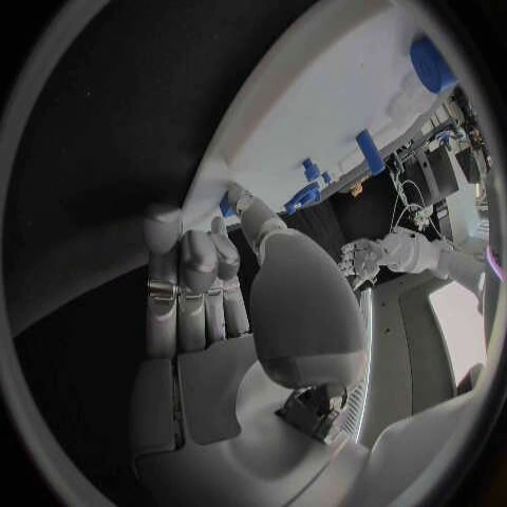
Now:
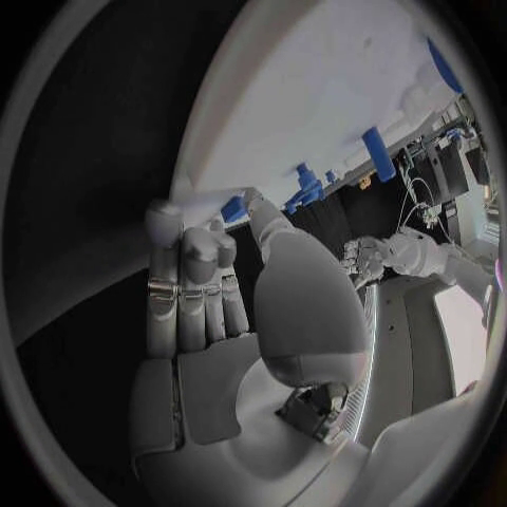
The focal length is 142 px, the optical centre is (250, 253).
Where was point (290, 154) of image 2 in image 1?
[299, 148]
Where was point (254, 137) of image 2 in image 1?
[278, 128]
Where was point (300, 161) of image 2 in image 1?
[305, 156]
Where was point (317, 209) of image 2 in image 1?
[310, 216]
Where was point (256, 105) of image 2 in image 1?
[286, 102]
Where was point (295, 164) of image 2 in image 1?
[301, 159]
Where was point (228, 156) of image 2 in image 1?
[258, 141]
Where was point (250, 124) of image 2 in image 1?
[279, 116]
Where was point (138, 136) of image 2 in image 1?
[181, 114]
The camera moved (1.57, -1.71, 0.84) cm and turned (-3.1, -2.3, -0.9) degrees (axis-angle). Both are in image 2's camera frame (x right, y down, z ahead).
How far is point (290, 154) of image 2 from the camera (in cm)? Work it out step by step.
Match in image 1: (299, 148)
Lens distortion: too large to triangulate
Estimated depth ≈ 7.4 cm
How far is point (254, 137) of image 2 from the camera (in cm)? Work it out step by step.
Match in image 1: (278, 128)
Lens distortion: too large to triangulate
Estimated depth ≈ 4.7 cm
